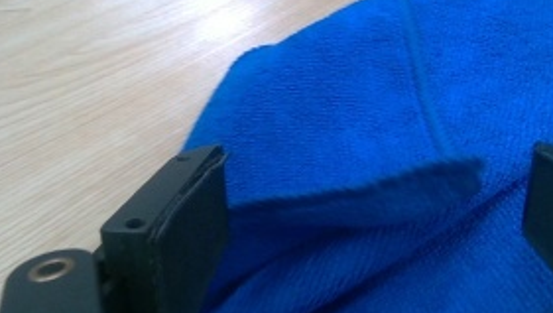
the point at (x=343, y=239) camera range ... 13.2 cm.
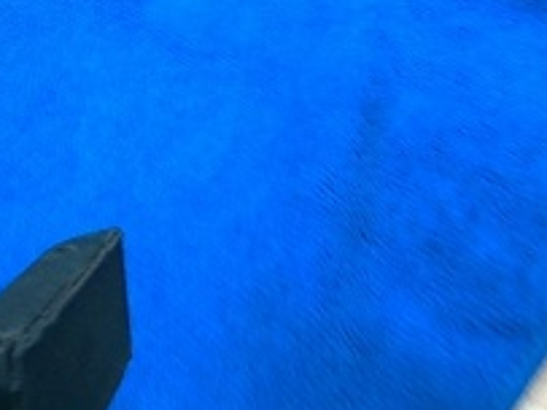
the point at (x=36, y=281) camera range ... 8.0 cm.
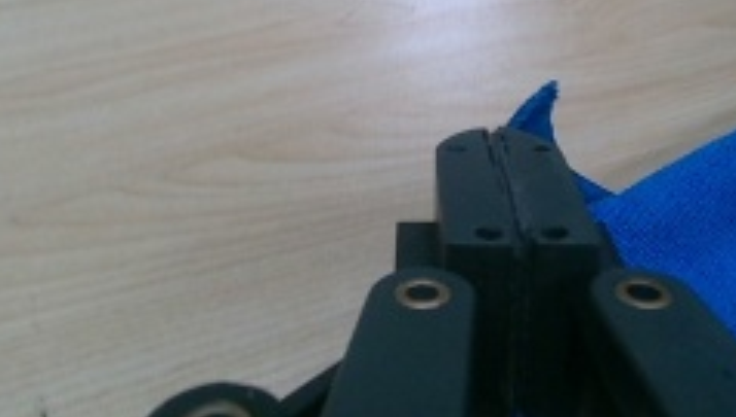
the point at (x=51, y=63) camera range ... 23.0 cm.
